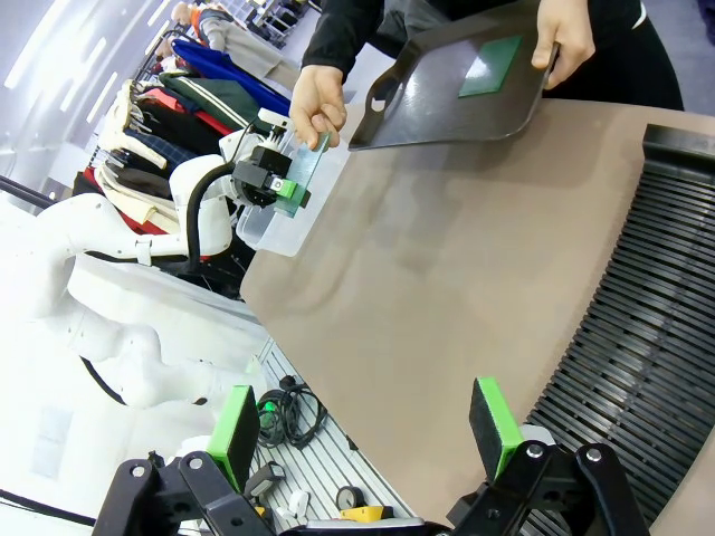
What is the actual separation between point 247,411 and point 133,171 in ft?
6.139

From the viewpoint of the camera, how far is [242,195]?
603 millimetres

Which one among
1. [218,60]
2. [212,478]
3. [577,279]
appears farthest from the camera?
[218,60]

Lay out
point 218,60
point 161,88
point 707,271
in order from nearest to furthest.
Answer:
point 707,271
point 161,88
point 218,60

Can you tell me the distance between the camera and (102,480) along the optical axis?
1364mm

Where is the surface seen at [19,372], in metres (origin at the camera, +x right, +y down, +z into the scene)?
(-1.334, 0.380, 1.158)

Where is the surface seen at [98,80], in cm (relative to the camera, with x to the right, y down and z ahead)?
(-244.8, -184.2, 294.7)

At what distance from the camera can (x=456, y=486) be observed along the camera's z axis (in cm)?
42.4

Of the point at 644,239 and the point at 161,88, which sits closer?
the point at 644,239

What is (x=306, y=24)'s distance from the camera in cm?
399.4

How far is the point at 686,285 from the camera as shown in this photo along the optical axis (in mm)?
294

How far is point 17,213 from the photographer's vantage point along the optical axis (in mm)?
1274

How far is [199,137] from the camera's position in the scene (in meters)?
1.682

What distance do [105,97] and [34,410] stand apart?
3.097 m

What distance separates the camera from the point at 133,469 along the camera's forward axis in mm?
85

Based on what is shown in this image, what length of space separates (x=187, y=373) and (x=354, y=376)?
0.487 metres

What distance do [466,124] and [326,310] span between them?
41.7 cm

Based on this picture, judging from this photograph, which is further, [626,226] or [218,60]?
[218,60]

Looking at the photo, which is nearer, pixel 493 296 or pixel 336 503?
pixel 493 296

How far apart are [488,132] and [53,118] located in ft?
13.076

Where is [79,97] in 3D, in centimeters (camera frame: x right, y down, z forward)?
(-260.2, -166.8, 288.3)

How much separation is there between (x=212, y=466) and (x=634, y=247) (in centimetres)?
42.0

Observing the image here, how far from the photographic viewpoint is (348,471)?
735mm
